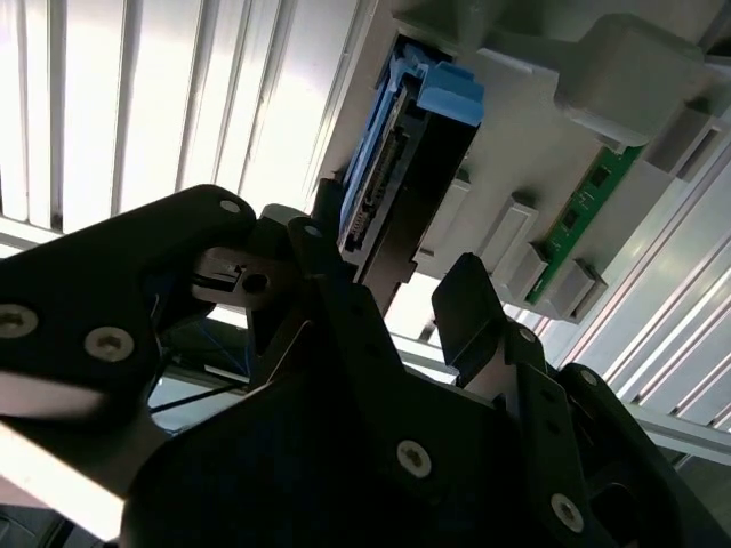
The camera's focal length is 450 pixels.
[request] How distant is the green memory module @ 584,203 from point 141,521?
[reply] 27.8 centimeters.
[request] How far is it from point 632,207 over to point 81,251?
[reply] 30.5 centimeters.
[request] Give me the range from the camera to the green memory module @ 584,203.
[reply] 27.0 centimeters.
[request] Find the distance between point 635,135 and point 98,316.
[reply] 14.2 centimeters.
[request] Which is farther out, point 81,251 or point 141,521?
[reply] Point 81,251.
